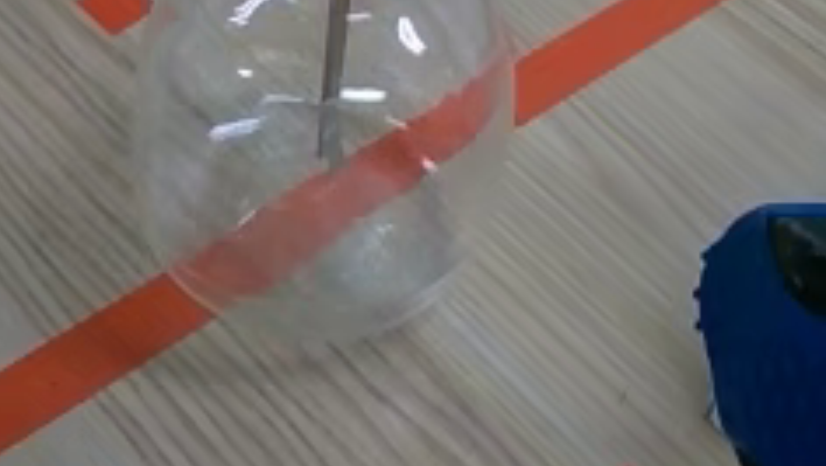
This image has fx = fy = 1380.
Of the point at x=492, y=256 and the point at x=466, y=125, the point at x=466, y=125 is higher.
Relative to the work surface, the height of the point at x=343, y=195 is 64 millimeters.
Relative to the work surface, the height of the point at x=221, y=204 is 54 millimeters.
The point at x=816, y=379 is 224 millimeters above the work surface.
